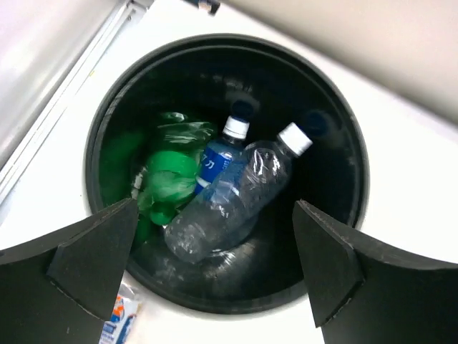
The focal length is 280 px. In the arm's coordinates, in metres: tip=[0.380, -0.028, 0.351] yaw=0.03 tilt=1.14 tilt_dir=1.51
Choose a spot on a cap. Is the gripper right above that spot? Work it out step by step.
Cap: pixel (291, 135)
Going straight down, the gripper lands at: (190, 227)
Gap right in the image ≈ 0.102 m
Gap up in the image ≈ 0.096 m
Image right, in the arm's axes = (cos(yaw), sin(yaw)) = (cos(0.03), sin(0.03)) = (1.000, 0.030)
Image up, in the arm's axes = (-sin(yaw), cos(yaw)) = (-0.030, 1.000)
Move = gap right × image right + gap up × image up = 0.102 × (1.000, 0.030) + 0.096 × (-0.030, 1.000) = (0.099, 0.099) m
New position = tip + move = (0.380, -0.028) + (0.099, 0.099) = (0.479, 0.071) m
Length of the move = √(0.099² + 0.099²) = 0.140 m
Lined up (within 0.02 m)? 0.140 ≥ 0.02, so no
